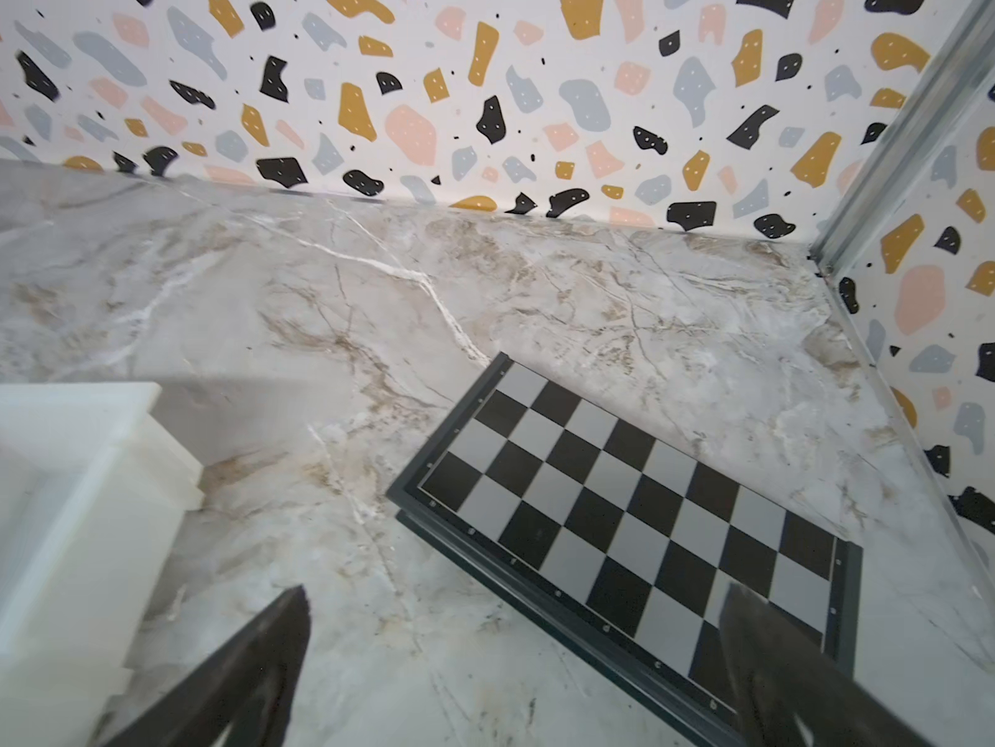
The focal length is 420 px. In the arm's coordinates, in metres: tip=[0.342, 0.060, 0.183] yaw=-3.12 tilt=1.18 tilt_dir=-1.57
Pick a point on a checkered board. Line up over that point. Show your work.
Checkered board: pixel (582, 515)
Where the gripper would land: (506, 698)
Offset right in the picture ≈ 0.041 m
Offset up in the picture ≈ 0.076 m
Picture right, in the arm's axes = (cos(yaw), sin(yaw)) = (cos(-3.12), sin(-3.12)) = (-1.000, -0.022)
Picture up, in the arm's axes = (-sin(yaw), cos(yaw)) = (0.022, -1.000)
Move = offset right × picture right + offset up × picture up = 0.041 × (-1.000, -0.022) + 0.076 × (0.022, -1.000) = (-0.039, -0.077) m
Goal = tip + move = (0.342, 0.060) + (-0.039, -0.077) = (0.303, -0.017) m
Distance to move = √((-0.039)² + (-0.077)²) = 0.086 m
Lined up to begin with (within 0.02 m)? 0.086 ≥ 0.02, so no
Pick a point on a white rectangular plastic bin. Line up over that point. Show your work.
White rectangular plastic bin: pixel (22, 486)
Where the gripper would land: (506, 698)
Offset right in the picture ≈ -0.306 m
Offset up in the picture ≈ 0.096 m
Picture right, in the arm's axes = (cos(yaw), sin(yaw)) = (cos(-3.12), sin(-3.12)) = (-1.000, -0.022)
Picture up, in the arm's axes = (-sin(yaw), cos(yaw)) = (0.022, -1.000)
Move = offset right × picture right + offset up × picture up = -0.306 × (-1.000, -0.022) + 0.096 × (0.022, -1.000) = (0.308, -0.089) m
Goal = tip + move = (0.342, 0.060) + (0.308, -0.089) = (0.650, -0.029) m
Distance to move = √(0.308² + (-0.089)²) = 0.321 m
Lined up to begin with (within 0.02 m)? 0.321 ≥ 0.02, so no
